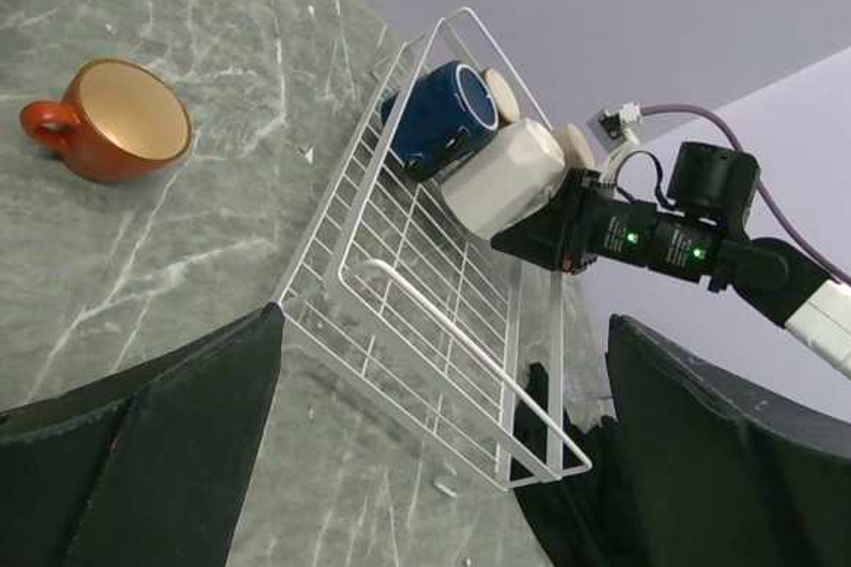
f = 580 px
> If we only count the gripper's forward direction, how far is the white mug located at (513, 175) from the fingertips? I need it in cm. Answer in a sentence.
In the gripper's forward direction, the gap from the tips to the white mug located at (513, 175) measures 33.1 cm.
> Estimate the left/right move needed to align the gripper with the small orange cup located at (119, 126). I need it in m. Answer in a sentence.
Measured sideways from the fingers, the position of the small orange cup located at (119, 126) is 0.186 m to the left.
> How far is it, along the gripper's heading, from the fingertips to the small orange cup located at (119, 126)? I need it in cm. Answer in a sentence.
Only counting the approach direction, the small orange cup located at (119, 126) is forward of the fingertip plane by 16.7 cm.
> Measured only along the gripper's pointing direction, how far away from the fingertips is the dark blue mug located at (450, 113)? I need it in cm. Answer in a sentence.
Along where the gripper points, the separation between its tips and the dark blue mug located at (450, 113) is 35.0 cm.
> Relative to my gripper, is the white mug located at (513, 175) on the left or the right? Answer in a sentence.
From the hand's current position, the white mug located at (513, 175) is to the right.
